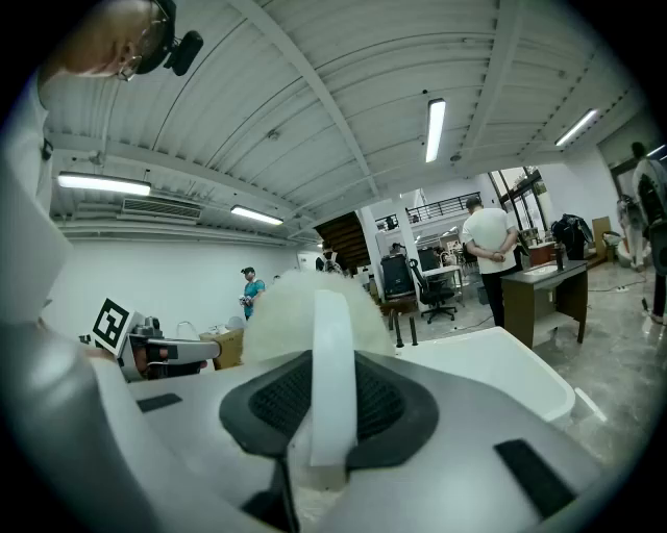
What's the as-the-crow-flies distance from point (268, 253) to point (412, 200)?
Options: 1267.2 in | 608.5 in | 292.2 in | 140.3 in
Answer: 292.2 in
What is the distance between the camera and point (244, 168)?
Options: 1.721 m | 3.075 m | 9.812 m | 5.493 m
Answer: 1.721 m
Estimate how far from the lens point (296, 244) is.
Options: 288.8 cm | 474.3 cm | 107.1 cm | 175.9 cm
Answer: 474.3 cm
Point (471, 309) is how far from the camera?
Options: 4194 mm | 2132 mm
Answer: 2132 mm
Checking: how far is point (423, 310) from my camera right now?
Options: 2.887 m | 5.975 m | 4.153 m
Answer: 2.887 m
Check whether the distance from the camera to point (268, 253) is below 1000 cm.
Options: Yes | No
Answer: Yes
